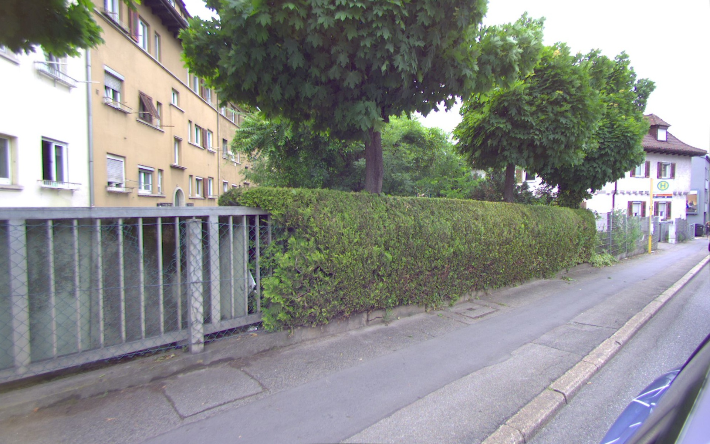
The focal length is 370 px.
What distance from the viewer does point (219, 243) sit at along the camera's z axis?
3.33m

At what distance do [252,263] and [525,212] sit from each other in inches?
224

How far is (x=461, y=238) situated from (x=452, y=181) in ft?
31.2

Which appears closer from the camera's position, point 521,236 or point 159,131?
point 521,236

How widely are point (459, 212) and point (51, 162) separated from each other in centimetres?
1117

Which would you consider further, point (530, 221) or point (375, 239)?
point (530, 221)

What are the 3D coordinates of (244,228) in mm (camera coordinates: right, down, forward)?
(-1190, 118, 4120)

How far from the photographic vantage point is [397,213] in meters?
4.71

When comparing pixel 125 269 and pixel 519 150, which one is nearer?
pixel 125 269

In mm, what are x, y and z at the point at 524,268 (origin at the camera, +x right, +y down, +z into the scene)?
(3485, 973, 7327)

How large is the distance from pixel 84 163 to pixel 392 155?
32.9 ft

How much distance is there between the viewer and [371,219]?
434cm

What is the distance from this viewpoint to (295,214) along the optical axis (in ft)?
12.1

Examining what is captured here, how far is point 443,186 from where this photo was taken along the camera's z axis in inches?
511

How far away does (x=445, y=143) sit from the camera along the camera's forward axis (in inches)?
489

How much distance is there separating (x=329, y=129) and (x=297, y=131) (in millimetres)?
456

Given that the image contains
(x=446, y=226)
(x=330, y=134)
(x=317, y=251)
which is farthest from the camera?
(x=446, y=226)

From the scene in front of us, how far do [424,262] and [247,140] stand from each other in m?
8.16

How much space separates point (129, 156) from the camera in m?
14.3

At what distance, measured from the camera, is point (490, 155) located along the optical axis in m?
7.74

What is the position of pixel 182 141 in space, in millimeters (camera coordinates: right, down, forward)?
(-8839, -3888, 19326)

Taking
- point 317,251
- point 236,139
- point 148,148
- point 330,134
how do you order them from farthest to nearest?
point 148,148, point 236,139, point 330,134, point 317,251

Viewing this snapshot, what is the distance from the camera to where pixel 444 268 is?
17.7ft
